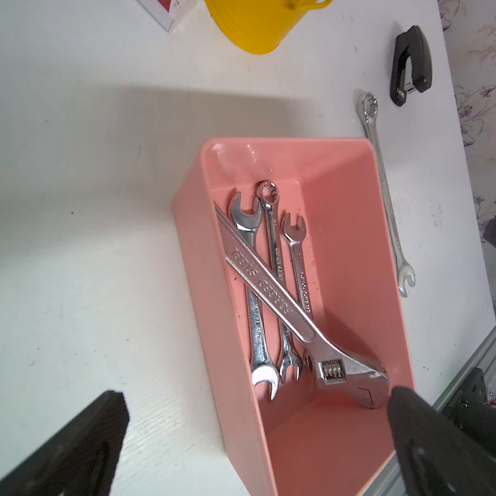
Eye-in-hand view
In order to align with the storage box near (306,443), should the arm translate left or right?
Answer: right
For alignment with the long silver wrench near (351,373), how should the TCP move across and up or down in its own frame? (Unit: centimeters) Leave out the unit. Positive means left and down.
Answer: -8.2, 12.2
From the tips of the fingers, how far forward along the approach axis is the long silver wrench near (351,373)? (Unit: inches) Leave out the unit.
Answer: 4.4
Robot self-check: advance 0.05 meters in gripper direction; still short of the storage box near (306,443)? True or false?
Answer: true
